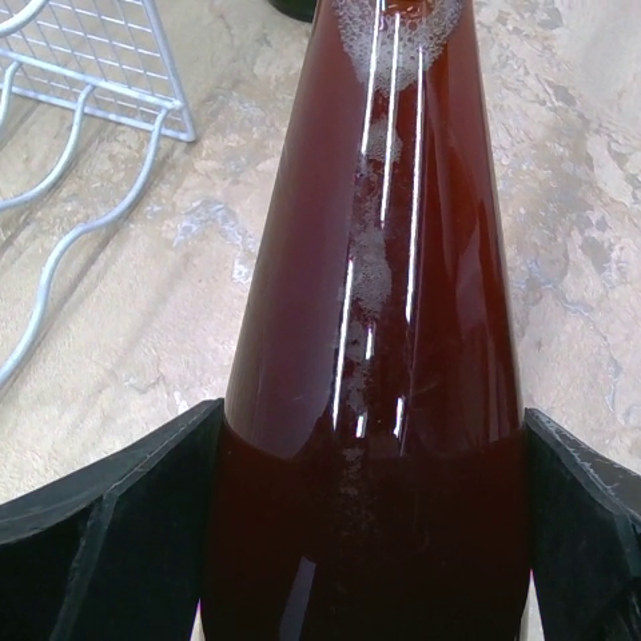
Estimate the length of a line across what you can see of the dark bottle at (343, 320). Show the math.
Actual span ≈ 5.3 cm
Edges: (245, 320), (508, 320)
Span in the image = 508 − 245 = 263 px
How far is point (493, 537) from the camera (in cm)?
11.0
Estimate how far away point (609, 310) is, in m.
0.281
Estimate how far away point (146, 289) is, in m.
0.264
